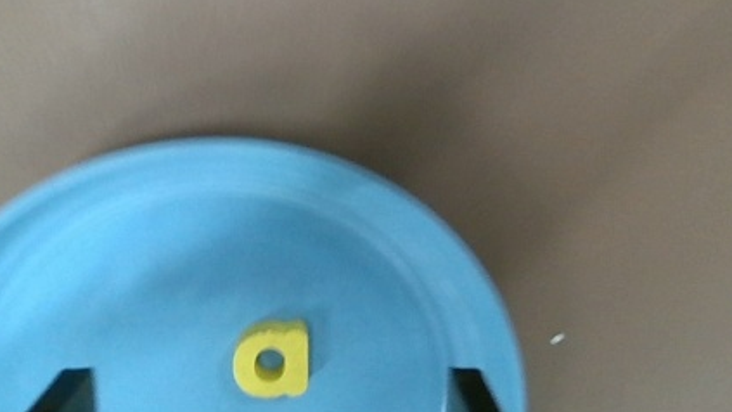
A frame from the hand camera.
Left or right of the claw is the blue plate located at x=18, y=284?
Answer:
Left.
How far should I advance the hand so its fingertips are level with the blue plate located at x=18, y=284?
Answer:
About 4.7 cm.
